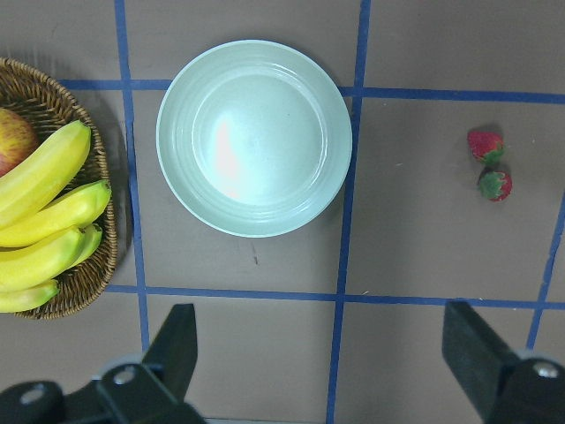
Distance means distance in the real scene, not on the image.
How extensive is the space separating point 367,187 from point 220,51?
0.206 meters

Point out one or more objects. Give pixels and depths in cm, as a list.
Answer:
- plate [253, 137]: 43.2 cm

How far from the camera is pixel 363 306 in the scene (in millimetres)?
496

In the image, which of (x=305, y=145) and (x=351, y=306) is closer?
(x=305, y=145)

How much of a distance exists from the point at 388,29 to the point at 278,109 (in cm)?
13.2

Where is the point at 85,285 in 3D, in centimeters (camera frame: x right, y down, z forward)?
(-23.0, 8.4, 46.4)

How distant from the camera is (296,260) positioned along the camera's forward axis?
0.480 m

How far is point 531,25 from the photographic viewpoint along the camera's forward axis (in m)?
0.400

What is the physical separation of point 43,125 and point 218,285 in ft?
0.836

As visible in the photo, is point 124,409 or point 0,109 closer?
point 124,409

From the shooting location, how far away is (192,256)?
1.579 ft

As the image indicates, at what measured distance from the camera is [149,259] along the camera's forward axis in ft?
1.585

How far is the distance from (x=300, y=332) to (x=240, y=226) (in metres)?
0.162

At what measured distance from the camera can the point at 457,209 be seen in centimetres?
45.8

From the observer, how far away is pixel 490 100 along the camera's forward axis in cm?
42.2

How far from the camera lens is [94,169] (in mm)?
421

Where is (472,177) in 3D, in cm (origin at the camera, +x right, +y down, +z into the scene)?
(19.8, -3.6, 44.7)

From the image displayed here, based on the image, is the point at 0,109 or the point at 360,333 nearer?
the point at 0,109
